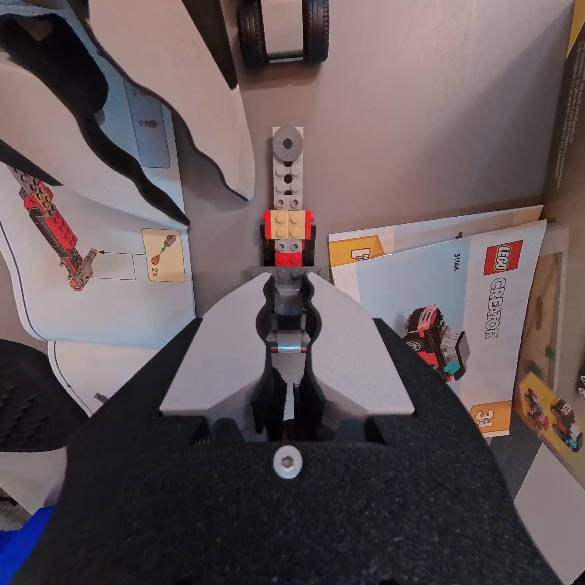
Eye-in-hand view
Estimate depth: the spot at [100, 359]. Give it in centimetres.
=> 20.5
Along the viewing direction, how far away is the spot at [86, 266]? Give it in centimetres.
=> 17.0
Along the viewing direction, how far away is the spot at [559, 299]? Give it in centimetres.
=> 14.6
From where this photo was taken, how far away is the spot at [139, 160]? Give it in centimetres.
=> 14.2
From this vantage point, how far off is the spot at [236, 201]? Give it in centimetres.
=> 15.1
